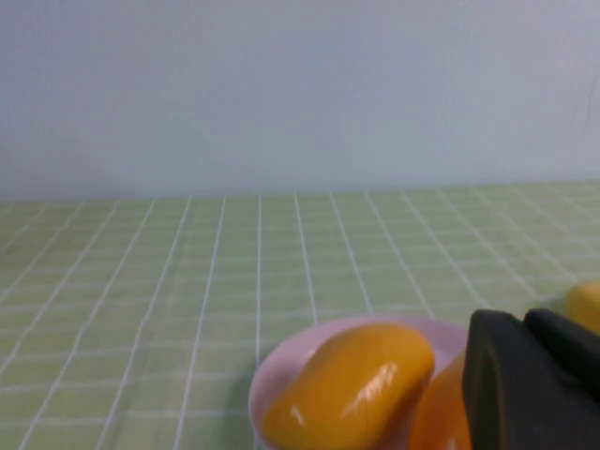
From the viewpoint of this photo, the spot at <472, 131> is 72.1 cm away.
The photo places the pink plate @ <280, 361> at a depth of 38.4 cm.
The straight-line distance between the spot at <501, 172> and the pink plate @ <280, 361> is 48.9 cm.
Along the camera's viewing axis, the spot at <17, 18> is 64.0 cm out.
The spot at <53, 405> and the spot at <577, 394> sit about 36.8 cm from each other.
The distance from the camera to the spot at <296, 231> is 62.9 cm.
Looking at the spot at <53, 405> and the spot at <577, 394>, what sits nearer the lens is the spot at <577, 394>.
From where the picture was taken, the spot at <501, 172> is about 74.9 cm away.
